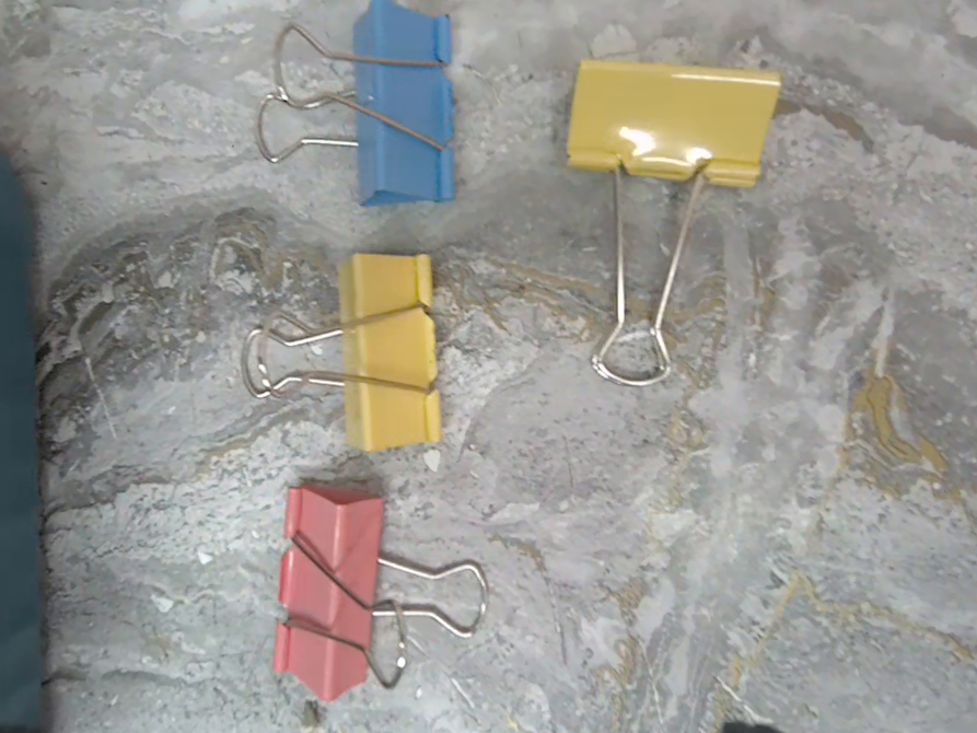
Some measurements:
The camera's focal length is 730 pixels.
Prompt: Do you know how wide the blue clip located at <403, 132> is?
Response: 2.8 centimeters

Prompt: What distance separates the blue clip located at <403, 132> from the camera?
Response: 20.6 centimeters

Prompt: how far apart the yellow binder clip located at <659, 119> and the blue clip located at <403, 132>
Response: 6.9 centimeters

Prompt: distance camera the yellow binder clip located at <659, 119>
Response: 19.6 centimeters

